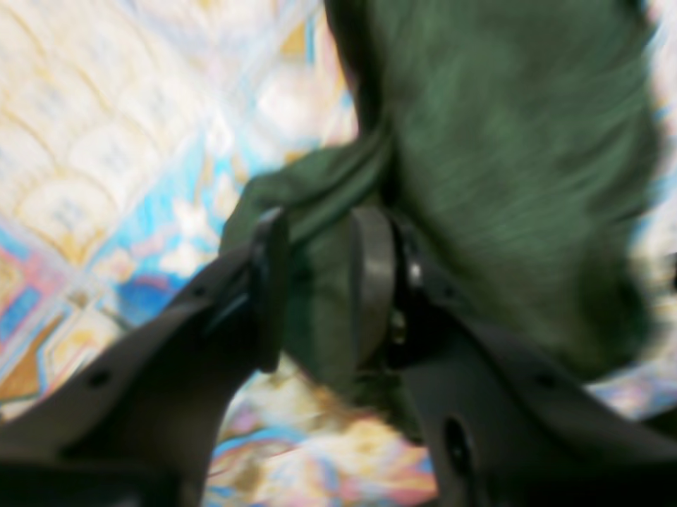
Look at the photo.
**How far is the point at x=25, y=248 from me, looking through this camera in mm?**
148

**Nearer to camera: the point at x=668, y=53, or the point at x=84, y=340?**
point at x=84, y=340

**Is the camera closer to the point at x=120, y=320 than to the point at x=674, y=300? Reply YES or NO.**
YES

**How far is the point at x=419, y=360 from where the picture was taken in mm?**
91

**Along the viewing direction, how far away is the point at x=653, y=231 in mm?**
287

